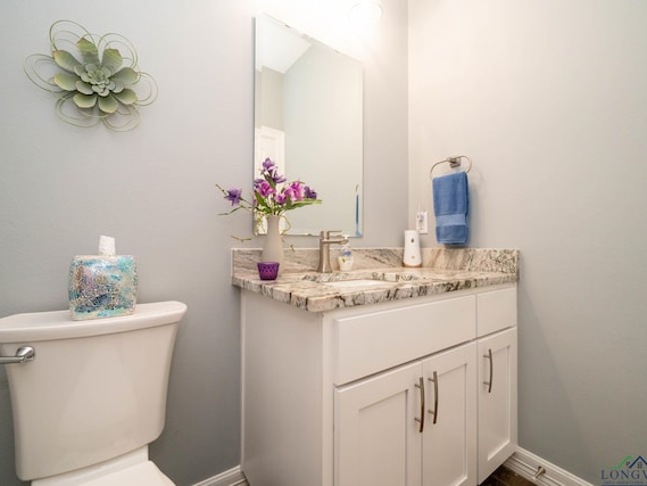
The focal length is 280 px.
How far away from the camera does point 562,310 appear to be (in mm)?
1138

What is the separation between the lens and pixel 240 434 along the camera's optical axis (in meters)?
1.08

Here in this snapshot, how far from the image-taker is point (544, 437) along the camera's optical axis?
3.86 feet

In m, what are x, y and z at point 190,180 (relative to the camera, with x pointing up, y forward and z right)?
(0.23, 0.99, -0.48)

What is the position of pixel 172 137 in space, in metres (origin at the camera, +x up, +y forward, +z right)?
(0.37, 0.96, -0.53)

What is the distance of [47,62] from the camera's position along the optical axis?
77 centimetres

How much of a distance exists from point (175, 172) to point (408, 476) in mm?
1217

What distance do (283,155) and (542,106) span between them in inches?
43.1

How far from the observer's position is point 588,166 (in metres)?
1.07

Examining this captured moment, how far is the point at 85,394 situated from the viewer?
2.17 feet

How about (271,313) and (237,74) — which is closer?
(271,313)

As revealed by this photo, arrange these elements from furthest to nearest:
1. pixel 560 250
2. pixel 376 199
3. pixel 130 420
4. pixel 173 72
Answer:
pixel 376 199 → pixel 560 250 → pixel 173 72 → pixel 130 420

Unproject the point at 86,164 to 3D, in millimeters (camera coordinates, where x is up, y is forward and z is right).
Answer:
(239, 819, -720)

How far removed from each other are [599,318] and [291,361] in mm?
1139

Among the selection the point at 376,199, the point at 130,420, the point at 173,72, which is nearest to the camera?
the point at 130,420

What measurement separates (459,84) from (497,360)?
131 cm

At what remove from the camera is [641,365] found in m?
0.98

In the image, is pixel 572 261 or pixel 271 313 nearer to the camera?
pixel 271 313

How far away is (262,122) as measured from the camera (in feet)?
3.73

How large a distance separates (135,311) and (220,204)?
457 mm

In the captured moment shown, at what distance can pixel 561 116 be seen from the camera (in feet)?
3.71

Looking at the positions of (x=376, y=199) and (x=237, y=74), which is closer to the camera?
(x=237, y=74)

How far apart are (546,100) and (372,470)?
148cm
